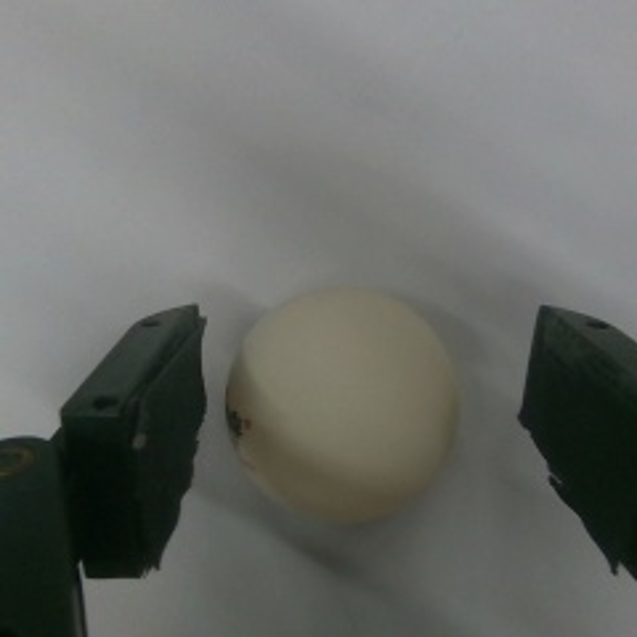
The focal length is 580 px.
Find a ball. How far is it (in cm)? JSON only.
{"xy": [341, 471], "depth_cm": 9.4}
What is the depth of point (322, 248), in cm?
12.5
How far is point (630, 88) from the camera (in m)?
0.137
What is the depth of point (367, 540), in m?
0.118
